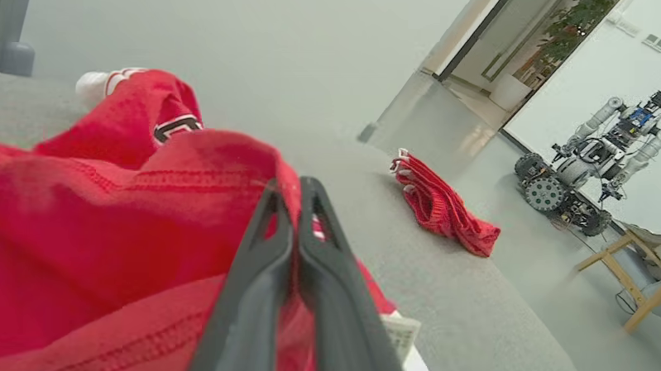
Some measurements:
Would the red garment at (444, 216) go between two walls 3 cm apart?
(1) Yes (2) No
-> (2)
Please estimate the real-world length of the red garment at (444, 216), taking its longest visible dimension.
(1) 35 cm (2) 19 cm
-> (2)
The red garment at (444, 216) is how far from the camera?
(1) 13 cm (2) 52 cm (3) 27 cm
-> (2)
